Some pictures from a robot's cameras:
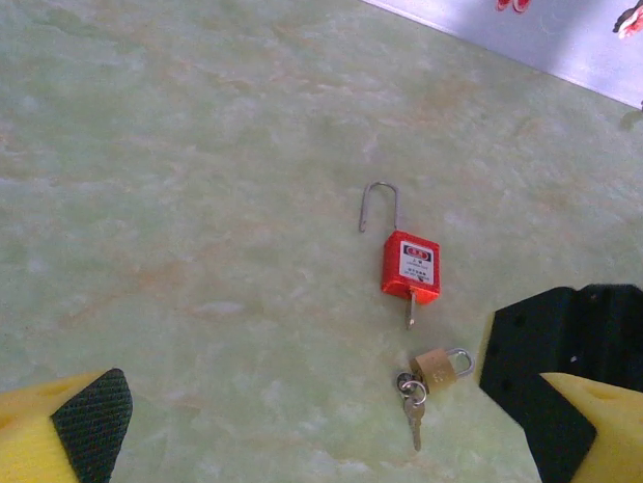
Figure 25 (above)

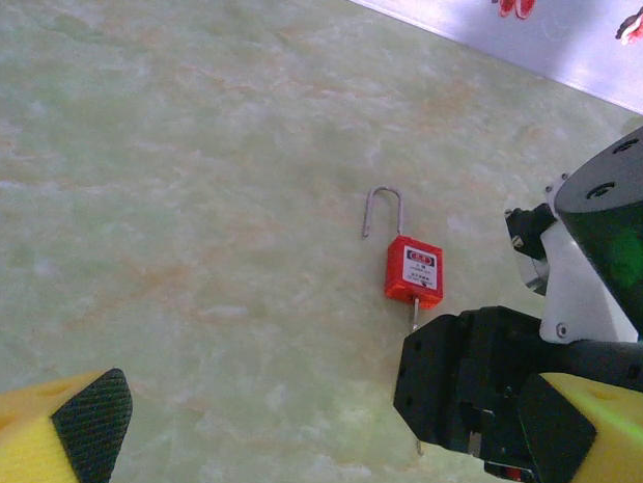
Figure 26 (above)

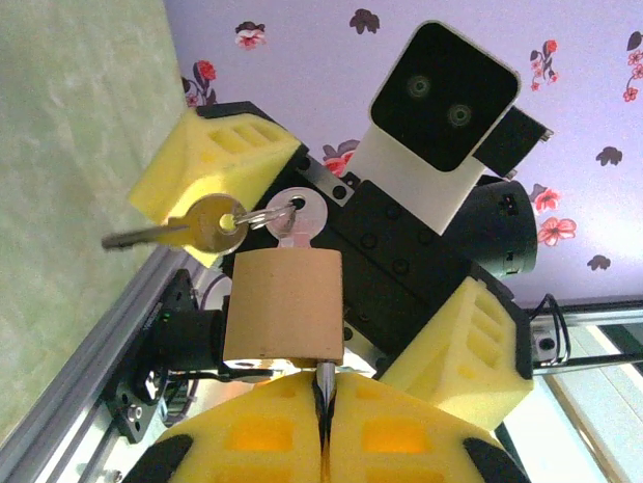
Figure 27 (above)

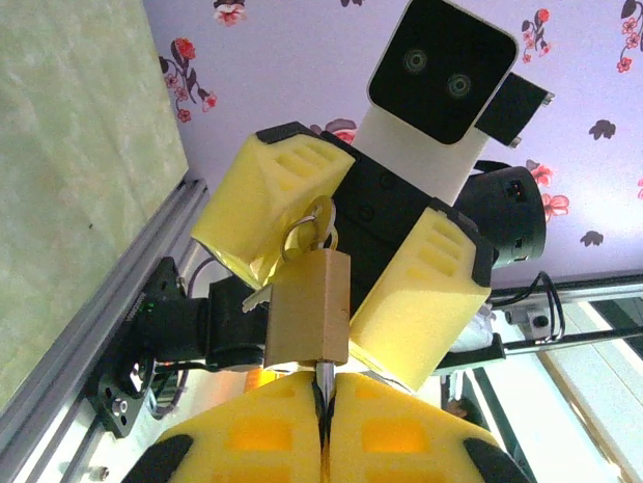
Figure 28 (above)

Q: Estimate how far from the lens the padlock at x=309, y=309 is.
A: Approximately 0.084 meters.
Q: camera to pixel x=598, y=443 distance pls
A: Approximately 2.914 meters.
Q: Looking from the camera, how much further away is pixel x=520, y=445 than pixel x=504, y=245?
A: Approximately 3.011 meters.
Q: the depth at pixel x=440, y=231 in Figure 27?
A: Approximately 0.173 meters.
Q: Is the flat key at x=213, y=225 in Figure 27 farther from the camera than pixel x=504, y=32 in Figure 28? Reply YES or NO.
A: NO.
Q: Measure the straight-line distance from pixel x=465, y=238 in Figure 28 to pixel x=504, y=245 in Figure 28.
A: Approximately 0.133 meters.
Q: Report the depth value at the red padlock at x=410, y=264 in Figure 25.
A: Approximately 0.297 meters.
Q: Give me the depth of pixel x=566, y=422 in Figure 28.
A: Approximately 3.184 meters.
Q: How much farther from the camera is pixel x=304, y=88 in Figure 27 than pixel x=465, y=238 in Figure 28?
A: 0.490 meters.
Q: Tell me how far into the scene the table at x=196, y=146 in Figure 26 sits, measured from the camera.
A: Approximately 0.321 meters.
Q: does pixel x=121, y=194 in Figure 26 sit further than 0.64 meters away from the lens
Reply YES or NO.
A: NO.
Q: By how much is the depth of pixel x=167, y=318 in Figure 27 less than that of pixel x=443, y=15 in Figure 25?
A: 0.097 meters.
